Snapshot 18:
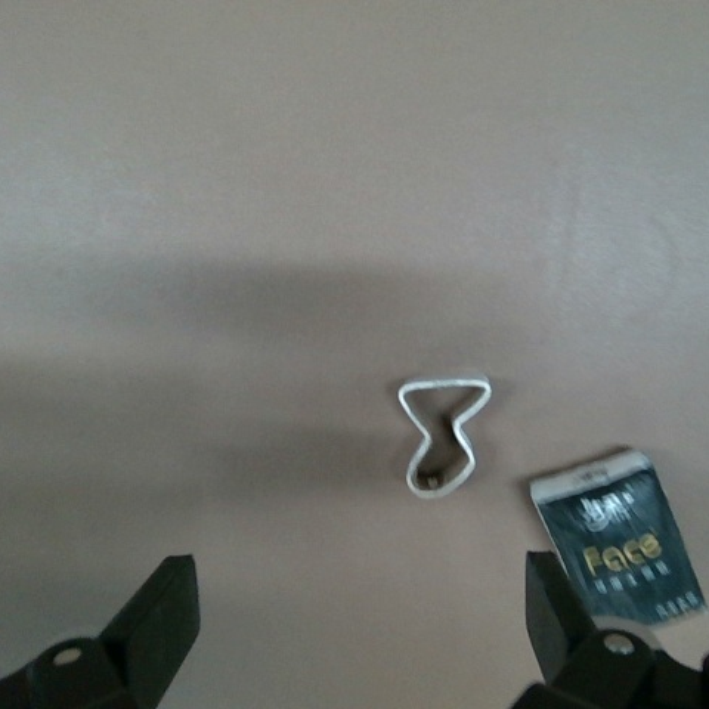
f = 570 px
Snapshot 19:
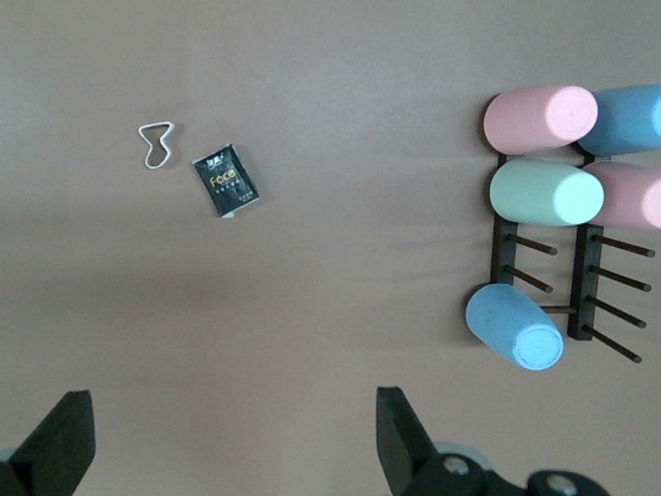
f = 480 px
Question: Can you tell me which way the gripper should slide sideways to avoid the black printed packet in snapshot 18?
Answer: left

